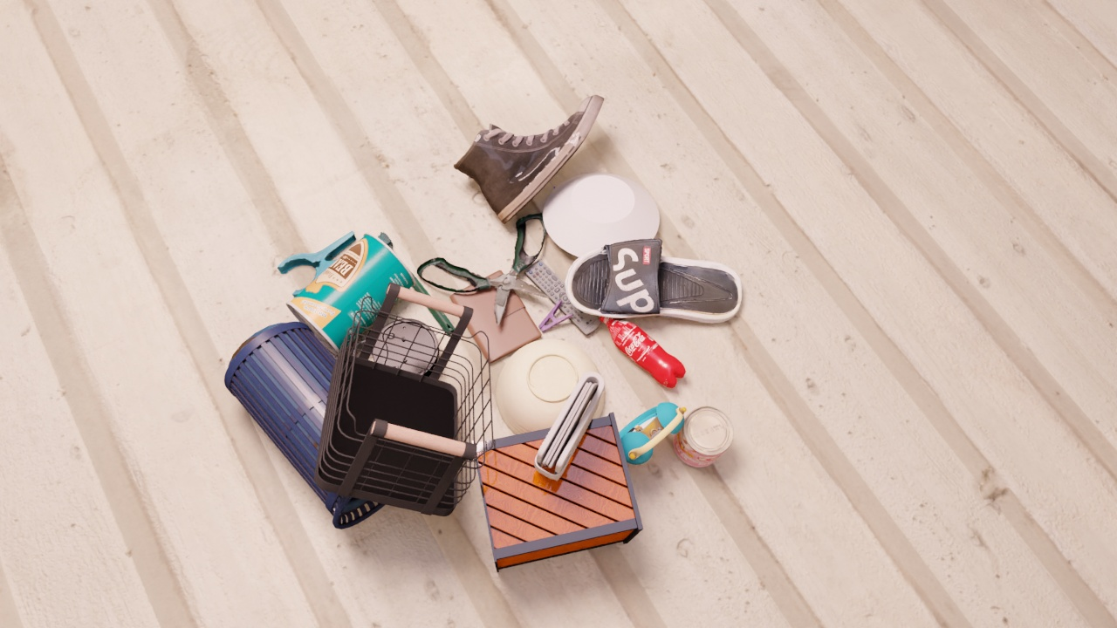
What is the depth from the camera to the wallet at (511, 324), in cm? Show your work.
Edge pixels: (454, 293), (493, 362)
True size across the line of sight ≈ 11.3 cm
Apparent size = √((493 - 454)² + (362 - 293)²) = 79 px
Focal length ≈ 800 px
Distance from the camera = focal length × true size / apparent size = 800 × 11.3 / 79 = 114.4 cm
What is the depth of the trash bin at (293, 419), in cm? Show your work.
Edge pixels: (250, 337), (382, 507)
True size across the line of sight ≈ 27.2 cm
Apparent size = √((382 - 250)² + (507 - 337)²) = 215 px
Distance from the camera = focal length × true size / apparent size = 800 × 27.2 / 215 = 101.2 cm
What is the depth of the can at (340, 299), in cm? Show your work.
Edge pixels: (294, 315), (390, 242)
True size across the line of sight ≈ 16.5 cm
Apparent size = √((390 - 294)² + (315 - 242)²) = 121 px
Distance from the camera = focal length × true size / apparent size = 800 × 16.5 / 121 = 109.1 cm
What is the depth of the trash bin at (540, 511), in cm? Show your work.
Edge pixels: (483, 508), (628, 476)
True size across the line of sight ≈ 18.3 cm
Apparent size = √((628 - 483)² + (508 - 476)²) = 148 px
Distance from the camera = focal length × true size / apparent size = 800 × 18.3 / 148 = 98.9 cm
